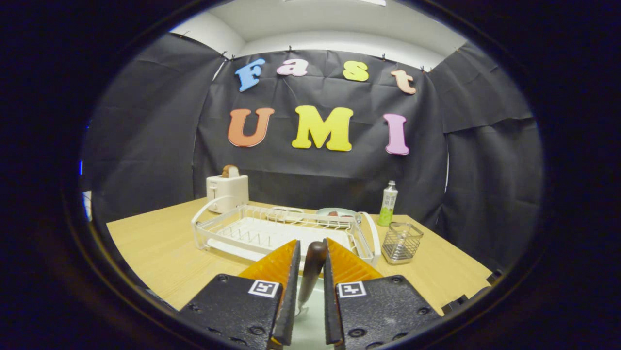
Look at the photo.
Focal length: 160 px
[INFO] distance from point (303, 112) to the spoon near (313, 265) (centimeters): 93.6
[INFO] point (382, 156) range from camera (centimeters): 85.9
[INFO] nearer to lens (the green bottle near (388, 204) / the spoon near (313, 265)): spoon
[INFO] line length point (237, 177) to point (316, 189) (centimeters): 43.5
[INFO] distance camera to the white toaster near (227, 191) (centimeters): 53.3
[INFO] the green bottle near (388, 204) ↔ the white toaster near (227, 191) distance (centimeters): 63.7
